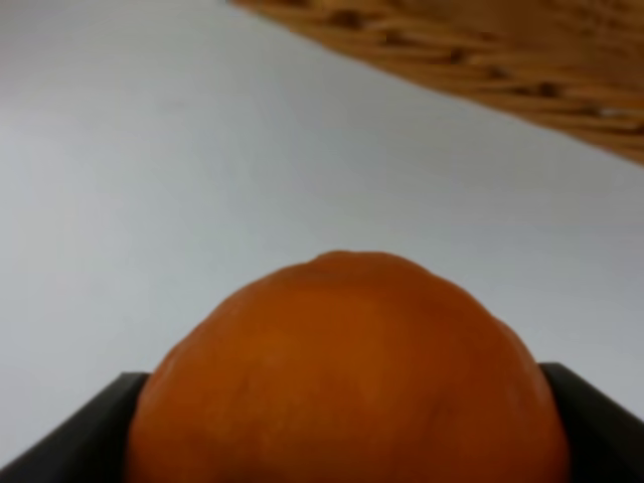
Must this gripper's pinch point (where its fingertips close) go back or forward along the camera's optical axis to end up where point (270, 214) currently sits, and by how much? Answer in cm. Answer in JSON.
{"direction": "forward", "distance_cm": 11.0}

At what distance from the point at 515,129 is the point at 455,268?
0.184ft

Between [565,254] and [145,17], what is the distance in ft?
0.58

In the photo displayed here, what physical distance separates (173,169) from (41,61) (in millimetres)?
58

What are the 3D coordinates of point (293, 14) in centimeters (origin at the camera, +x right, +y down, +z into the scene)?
(-0.7, -6.0, 16.0)

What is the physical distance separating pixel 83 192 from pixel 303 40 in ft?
0.32

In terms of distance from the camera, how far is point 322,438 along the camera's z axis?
0.08m

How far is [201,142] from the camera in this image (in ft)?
0.73

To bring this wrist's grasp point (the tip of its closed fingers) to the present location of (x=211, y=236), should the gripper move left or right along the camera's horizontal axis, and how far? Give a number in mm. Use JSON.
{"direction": "left", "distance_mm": 46}

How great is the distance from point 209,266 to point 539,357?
0.14m

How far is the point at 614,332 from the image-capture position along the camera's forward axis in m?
0.24

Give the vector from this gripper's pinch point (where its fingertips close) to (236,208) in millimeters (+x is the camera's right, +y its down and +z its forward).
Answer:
(-36, -45, 109)

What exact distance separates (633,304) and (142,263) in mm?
191

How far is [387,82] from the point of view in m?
0.22

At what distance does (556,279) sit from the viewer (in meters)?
0.24

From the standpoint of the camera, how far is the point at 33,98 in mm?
220

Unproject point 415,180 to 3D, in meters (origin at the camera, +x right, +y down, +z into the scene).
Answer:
(0.036, -0.025, 0.228)

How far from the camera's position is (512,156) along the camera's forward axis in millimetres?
227

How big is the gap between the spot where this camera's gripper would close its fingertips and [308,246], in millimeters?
117

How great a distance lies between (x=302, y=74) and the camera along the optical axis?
0.719 feet

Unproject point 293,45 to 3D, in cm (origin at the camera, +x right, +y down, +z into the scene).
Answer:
(-0.9, -7.1, 21.7)

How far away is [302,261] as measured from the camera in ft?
0.77
